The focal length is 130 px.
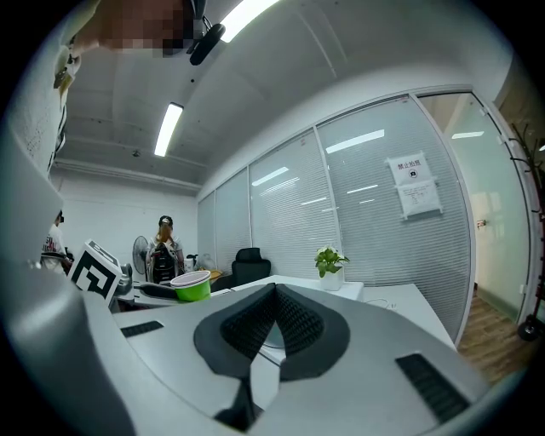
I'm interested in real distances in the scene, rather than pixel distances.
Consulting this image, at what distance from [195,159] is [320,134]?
12.127 feet

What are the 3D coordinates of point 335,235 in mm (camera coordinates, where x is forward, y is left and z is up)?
(1087, -568, -163)

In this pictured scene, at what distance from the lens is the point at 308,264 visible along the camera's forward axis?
121.6 cm

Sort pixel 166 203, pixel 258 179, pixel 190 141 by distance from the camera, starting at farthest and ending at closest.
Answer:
pixel 166 203 → pixel 190 141 → pixel 258 179

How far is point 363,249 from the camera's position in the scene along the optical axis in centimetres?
91.9

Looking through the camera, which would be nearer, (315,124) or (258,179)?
(315,124)

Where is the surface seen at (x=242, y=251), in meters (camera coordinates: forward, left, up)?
(1.600, 0.389, -0.442)

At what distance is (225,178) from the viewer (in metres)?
2.468

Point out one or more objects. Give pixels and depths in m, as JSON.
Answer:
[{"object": "cup", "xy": [192, 285], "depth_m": 0.173}]

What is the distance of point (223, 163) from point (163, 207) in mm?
2255

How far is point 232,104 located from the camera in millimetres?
1999

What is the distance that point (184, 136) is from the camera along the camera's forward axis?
8.343ft

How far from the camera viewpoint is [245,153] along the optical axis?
2105mm

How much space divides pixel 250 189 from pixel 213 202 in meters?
1.307

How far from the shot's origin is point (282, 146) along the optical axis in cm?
159.1

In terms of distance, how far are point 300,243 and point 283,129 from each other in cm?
154.2

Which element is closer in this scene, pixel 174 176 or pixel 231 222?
pixel 231 222

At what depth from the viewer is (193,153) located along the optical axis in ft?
10.305
